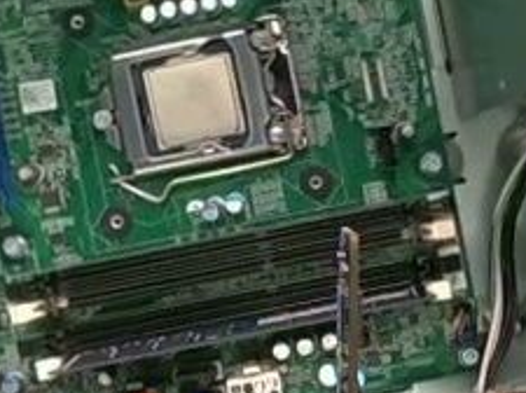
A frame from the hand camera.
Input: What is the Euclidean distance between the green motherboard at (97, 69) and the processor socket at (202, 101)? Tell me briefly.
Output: ~42 millimetres
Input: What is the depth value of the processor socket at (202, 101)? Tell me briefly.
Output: Roughly 339 millimetres from the viewpoint.
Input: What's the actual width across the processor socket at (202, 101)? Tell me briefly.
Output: The processor socket at (202, 101): about 47 millimetres.
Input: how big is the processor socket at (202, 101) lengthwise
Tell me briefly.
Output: around 68 millimetres
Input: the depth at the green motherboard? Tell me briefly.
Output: It's 344 millimetres away.
